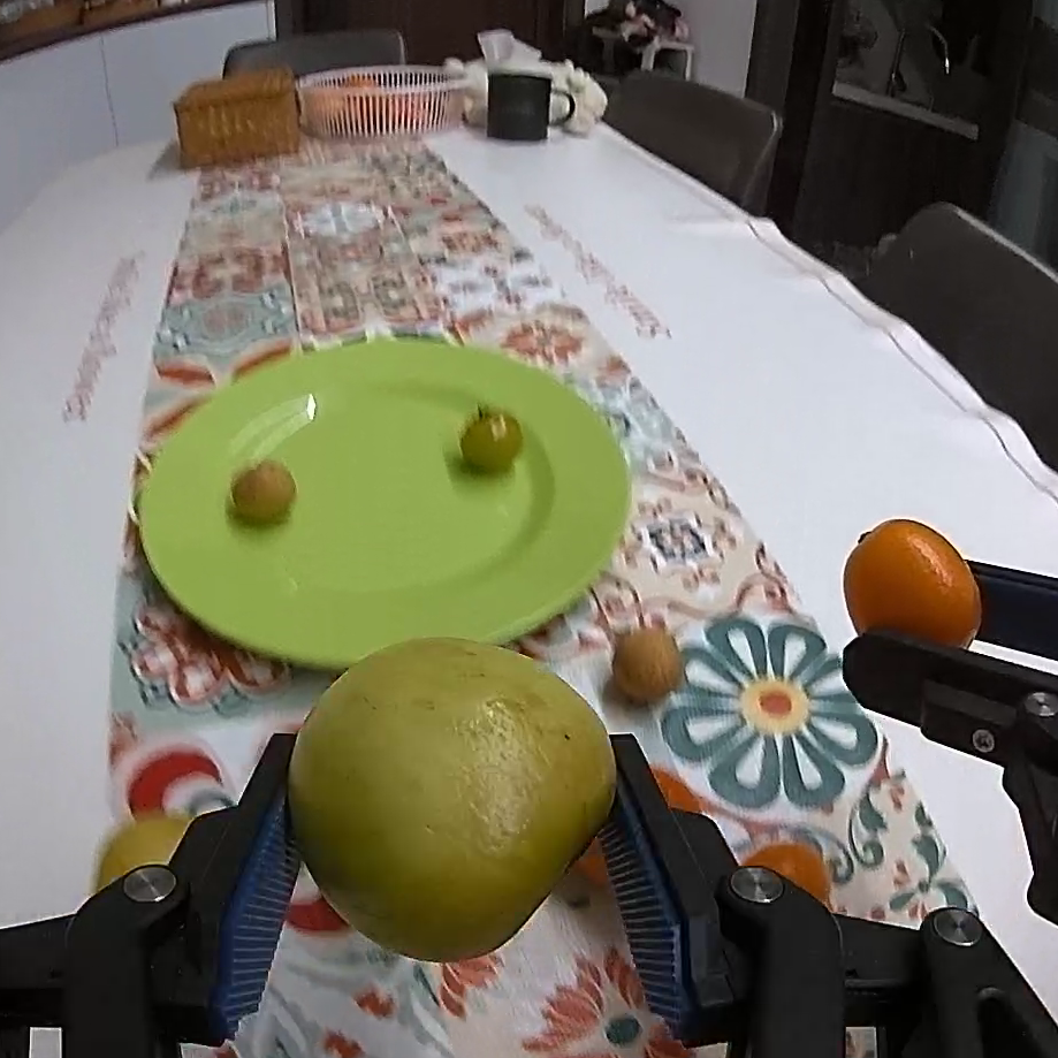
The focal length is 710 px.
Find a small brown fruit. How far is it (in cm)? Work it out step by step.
Position in the image: (647, 663)
Edges: (639, 629), (654, 702)
Apparent span = √((654 - 639)² + (702 - 629)²) = 75 px
Real span ≈ 2.7 cm
Depth = focal length × real span / apparent span = 710 × 2.7 / 75 = 25.6 cm
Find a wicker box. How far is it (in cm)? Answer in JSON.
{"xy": [238, 118], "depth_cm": 72.7}
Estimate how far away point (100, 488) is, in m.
0.332
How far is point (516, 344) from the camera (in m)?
0.423
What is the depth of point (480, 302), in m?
0.464
